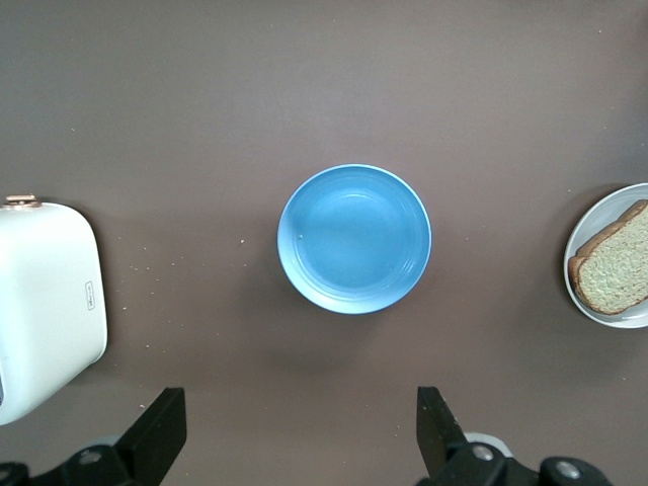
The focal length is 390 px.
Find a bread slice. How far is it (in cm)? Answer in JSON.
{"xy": [609, 268], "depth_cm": 51.5}
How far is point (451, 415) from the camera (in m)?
0.127
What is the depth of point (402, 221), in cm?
51.6
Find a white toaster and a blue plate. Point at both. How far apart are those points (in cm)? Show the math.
White toaster: at (53, 306), depth ≈ 44.0 cm
Blue plate: at (354, 237), depth ≈ 52.7 cm
Difference across the image ≈ 35.7 cm
Depth difference = 52.7 - 44.0 = 8.7 cm
Straight-line distance = sqrt(difference across the image^2 + depth difference^2) = sqrt(35.7^2 + 8.7^2) = 36.7 cm
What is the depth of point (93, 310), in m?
0.515
